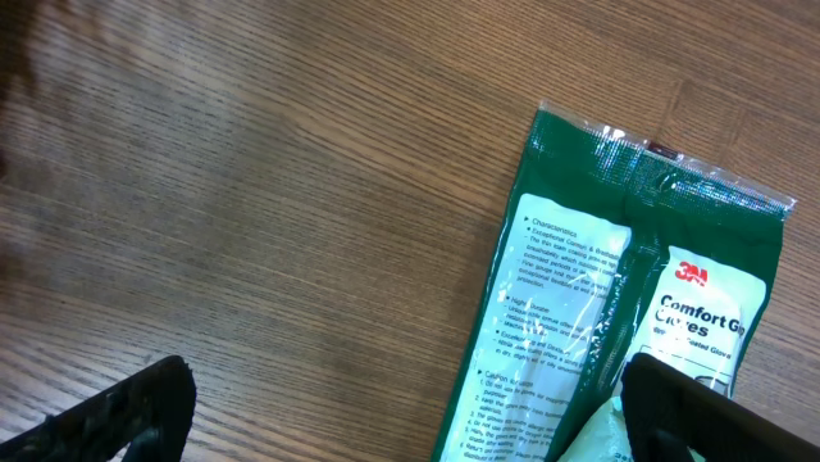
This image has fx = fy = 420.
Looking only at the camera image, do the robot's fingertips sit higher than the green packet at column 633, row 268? no
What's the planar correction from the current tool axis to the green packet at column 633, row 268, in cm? 9.9 right, 2.3 down
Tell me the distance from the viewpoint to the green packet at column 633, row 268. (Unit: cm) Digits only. 18.4
